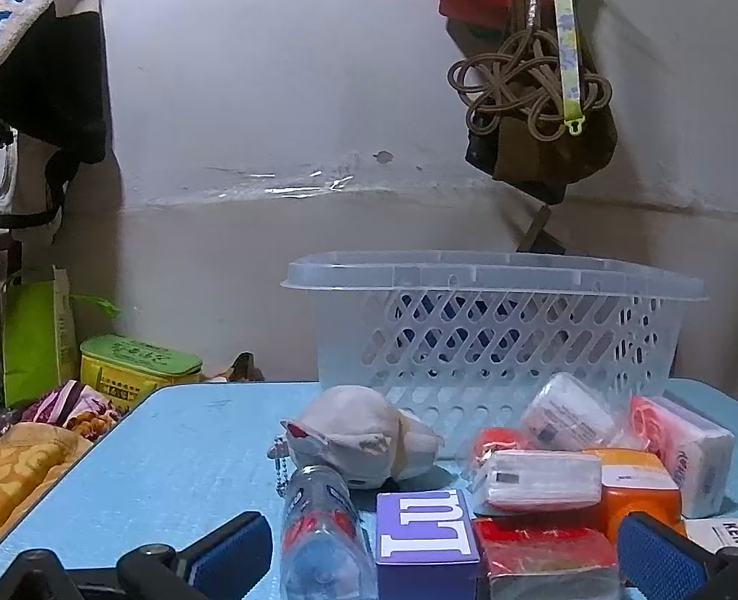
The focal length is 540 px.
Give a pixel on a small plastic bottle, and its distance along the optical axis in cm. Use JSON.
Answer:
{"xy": [323, 547], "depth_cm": 20.3}

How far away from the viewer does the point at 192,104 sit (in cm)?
116.2

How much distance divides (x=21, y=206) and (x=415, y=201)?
0.93 meters

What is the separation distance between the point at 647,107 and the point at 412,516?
3.942 feet

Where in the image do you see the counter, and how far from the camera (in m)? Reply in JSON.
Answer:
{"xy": [189, 460], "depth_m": 0.351}

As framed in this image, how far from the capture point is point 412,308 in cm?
31.8

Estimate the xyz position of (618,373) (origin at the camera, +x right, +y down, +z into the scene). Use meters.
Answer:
(0.165, 0.046, 0.331)

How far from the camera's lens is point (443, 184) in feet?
3.76

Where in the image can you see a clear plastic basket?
(494, 329)

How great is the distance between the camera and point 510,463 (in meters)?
0.22

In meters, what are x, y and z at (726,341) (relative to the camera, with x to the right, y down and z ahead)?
(0.873, 0.074, 1.125)

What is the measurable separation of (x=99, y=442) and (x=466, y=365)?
0.945 ft

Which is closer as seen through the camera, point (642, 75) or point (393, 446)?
point (393, 446)

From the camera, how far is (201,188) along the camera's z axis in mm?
1184

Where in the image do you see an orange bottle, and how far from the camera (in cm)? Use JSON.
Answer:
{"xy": [643, 489], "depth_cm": 21.5}

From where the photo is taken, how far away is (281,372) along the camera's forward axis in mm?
1219

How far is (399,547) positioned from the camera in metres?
0.18

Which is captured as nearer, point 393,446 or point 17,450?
point 393,446

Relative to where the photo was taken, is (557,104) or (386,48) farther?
(386,48)

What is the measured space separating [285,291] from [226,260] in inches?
6.10

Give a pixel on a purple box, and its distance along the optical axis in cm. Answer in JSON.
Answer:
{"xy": [428, 561], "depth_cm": 17.4}

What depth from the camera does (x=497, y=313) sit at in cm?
31.7

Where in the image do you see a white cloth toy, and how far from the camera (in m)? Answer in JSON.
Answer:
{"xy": [363, 434], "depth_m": 0.271}
